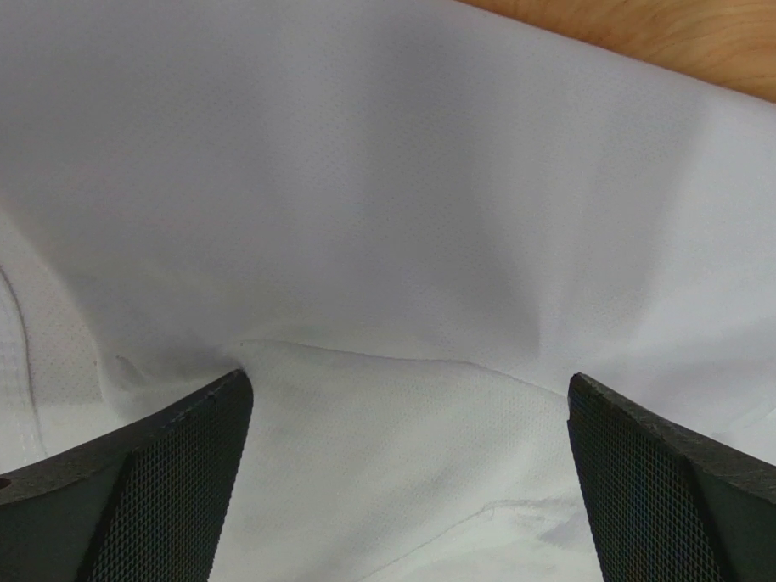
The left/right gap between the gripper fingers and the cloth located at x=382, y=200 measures 7 millimeters to the left.
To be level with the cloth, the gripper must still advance 28 millimeters.
